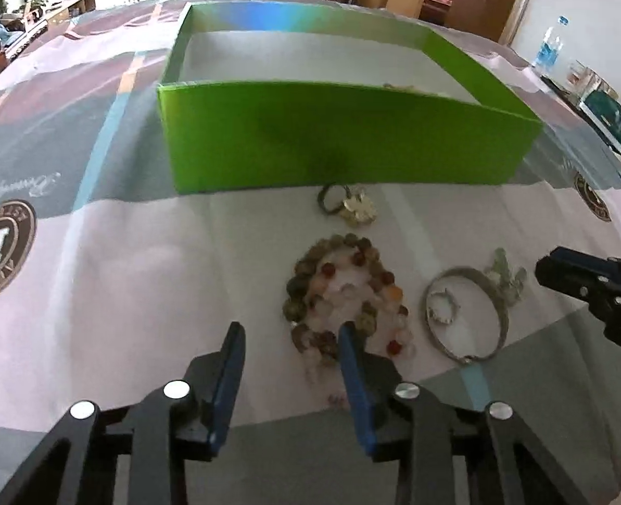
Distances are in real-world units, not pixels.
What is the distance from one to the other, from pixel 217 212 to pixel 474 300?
0.533ft

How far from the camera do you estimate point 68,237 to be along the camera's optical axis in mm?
148

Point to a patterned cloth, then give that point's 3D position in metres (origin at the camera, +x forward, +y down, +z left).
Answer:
[29, 335], at (0.113, 0.044, 0.144)

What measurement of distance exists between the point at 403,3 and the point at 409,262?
235.0 cm

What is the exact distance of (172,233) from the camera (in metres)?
0.164

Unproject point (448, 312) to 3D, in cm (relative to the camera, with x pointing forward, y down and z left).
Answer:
(16.8, 3.4, -7.9)

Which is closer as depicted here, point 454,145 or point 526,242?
point 454,145

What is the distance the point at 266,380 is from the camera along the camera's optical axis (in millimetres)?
132

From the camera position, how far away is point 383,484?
11.2 centimetres

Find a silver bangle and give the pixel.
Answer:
(467,313)

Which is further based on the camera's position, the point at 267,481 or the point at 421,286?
the point at 421,286

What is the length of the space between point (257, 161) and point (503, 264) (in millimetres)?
174

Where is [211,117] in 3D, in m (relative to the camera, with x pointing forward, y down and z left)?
(0.141, -0.066, 0.048)

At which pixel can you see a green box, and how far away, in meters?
(342, 142), 0.176 meters

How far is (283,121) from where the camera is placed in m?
0.154

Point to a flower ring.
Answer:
(350, 205)

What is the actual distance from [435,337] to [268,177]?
0.131 m

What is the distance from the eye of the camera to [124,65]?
275mm

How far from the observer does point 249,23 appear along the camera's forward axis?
25.8cm

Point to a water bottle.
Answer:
(550, 46)

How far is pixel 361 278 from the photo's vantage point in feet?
0.520

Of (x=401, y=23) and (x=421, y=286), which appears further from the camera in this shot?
(x=401, y=23)
